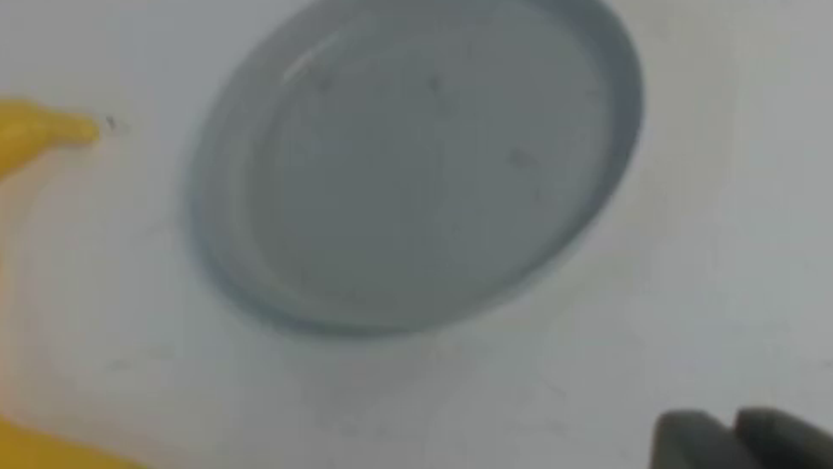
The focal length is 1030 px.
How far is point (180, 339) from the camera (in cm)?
44.0
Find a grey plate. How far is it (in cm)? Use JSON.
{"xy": [425, 136], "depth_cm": 44.4}
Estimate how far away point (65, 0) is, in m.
0.585
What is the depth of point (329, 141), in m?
0.462
